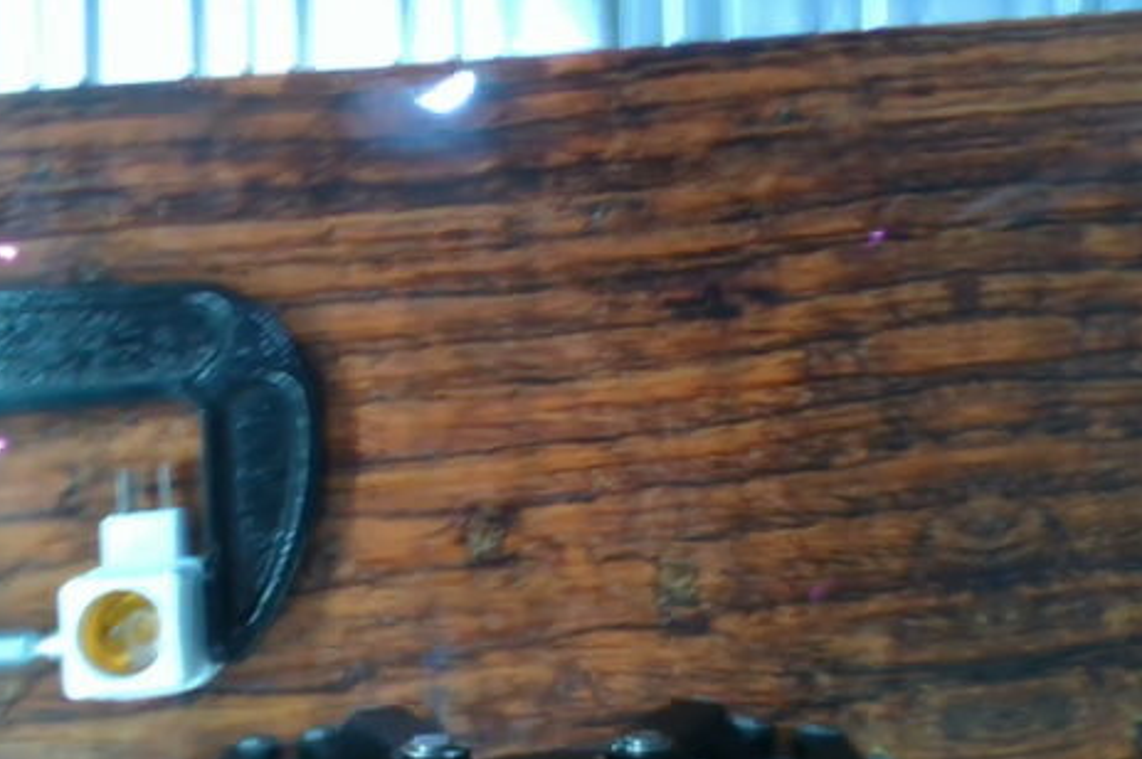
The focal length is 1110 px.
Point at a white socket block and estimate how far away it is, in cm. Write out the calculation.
Location: (149, 568)
Endpoints: (121, 513), (144, 699)
Size in the image = sqrt((144 - 121)**2 + (699 - 513)**2) = 187 px
Physical size ~ 6.8 cm
Distance = focal length * physical size / size in the image = 1110 * 6.8 / 187 = 40.4 cm
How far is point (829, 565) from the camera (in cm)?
43.8
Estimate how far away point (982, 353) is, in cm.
44.5
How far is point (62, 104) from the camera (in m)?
0.43
